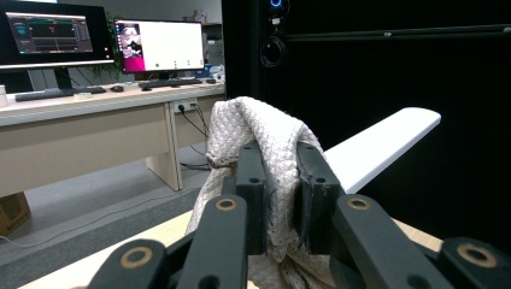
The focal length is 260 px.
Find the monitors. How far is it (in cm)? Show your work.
Location: (159, 46)
Endpoints: (118, 46), (203, 46)
Apparent size = 203 - 118 = 85 px
Physical size ≈ 60.3 cm
Distance from the camera = focal length * physical size / apparent size = 260 * 60.3 / 85 = 184.4 cm
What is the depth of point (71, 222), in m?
1.644
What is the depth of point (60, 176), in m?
1.442
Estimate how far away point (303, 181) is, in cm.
8.4
